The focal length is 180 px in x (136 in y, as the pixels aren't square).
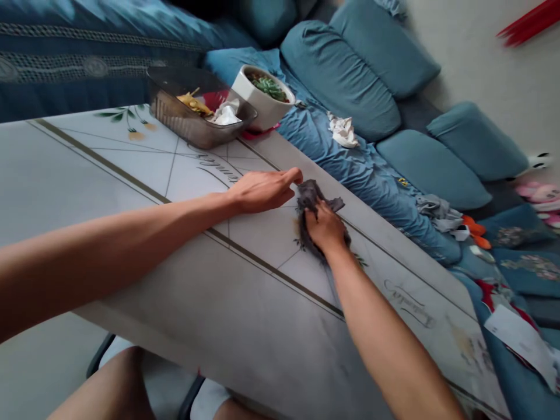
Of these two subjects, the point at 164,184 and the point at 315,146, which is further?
the point at 315,146

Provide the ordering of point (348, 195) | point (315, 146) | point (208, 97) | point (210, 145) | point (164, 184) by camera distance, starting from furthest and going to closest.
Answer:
1. point (315, 146)
2. point (348, 195)
3. point (208, 97)
4. point (210, 145)
5. point (164, 184)

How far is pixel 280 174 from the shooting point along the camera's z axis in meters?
0.290

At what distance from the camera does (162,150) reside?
0.947 ft

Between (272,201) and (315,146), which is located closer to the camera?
(272,201)

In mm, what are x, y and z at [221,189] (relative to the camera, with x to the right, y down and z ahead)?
(-106, -49, 316)

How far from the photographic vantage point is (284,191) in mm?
289

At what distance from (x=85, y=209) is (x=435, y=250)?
147.3 cm

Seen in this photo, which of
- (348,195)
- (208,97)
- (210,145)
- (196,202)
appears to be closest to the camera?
(196,202)

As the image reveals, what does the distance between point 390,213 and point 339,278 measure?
0.798m

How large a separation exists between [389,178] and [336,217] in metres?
0.874

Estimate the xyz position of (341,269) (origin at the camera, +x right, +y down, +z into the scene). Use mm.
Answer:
(108, 139, 337)

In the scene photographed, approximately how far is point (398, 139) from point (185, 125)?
4.431 feet

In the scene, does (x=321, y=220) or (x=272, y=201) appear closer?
(x=272, y=201)

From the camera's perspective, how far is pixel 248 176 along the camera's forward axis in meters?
0.293

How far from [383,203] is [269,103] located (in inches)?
33.04

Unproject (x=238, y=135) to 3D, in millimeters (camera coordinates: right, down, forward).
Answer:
(-93, -218, 392)

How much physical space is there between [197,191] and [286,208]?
191 mm

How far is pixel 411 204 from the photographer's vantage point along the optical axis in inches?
43.22

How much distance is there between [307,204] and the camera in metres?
0.403

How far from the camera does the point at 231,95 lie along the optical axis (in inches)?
14.22

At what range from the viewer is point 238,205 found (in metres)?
0.264

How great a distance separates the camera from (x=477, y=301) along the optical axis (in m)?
0.991
